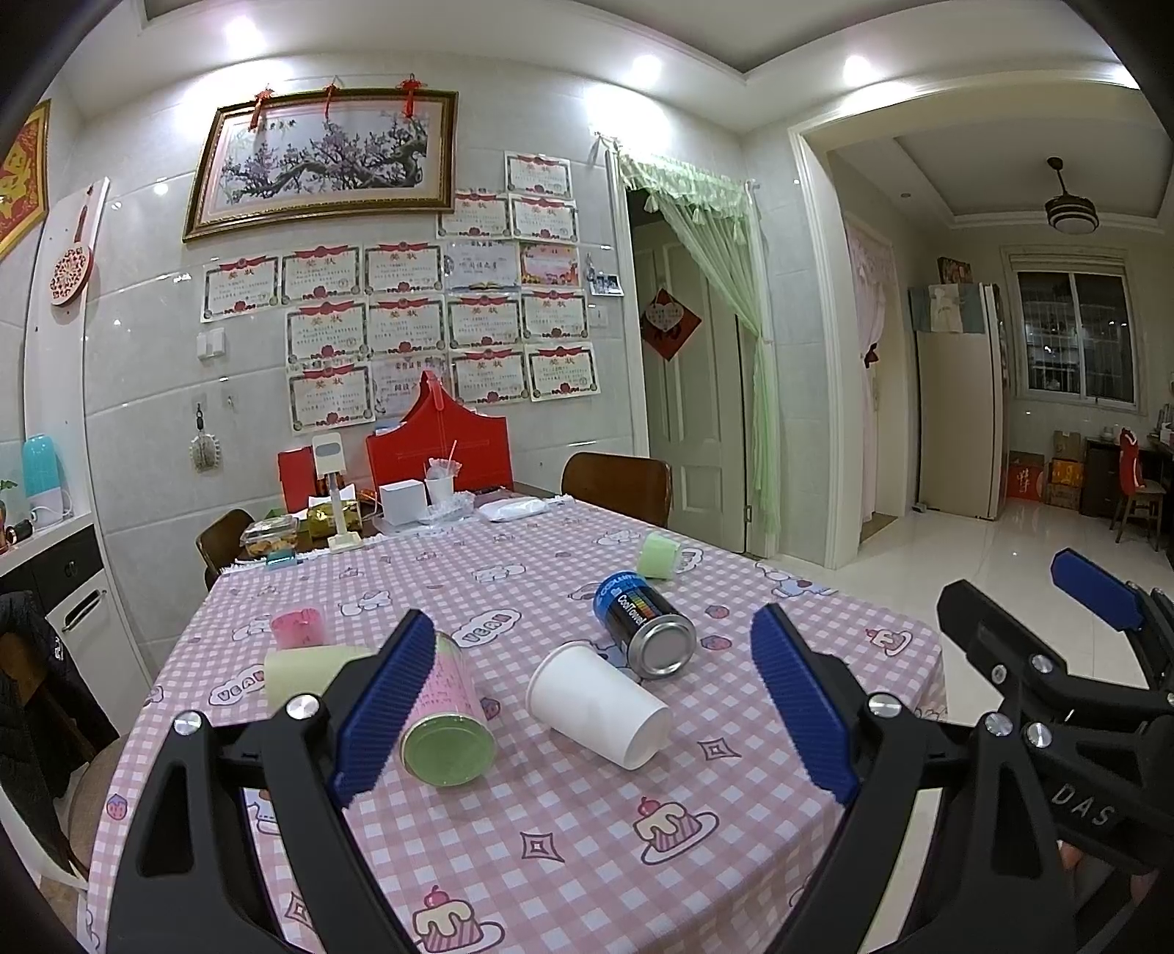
**Question:** If this shot were displayed mirrored, like a selfie preview, is the white paper cup located at (577, 690) on the right or left of the pink cup located at (299, 627)?
**Answer:** Left.

**Question:** If the photo were rotated 180 degrees, which side of the pink cup located at (299, 627) would the white paper cup located at (577, 690) be on, right or left?
**Answer:** Left.

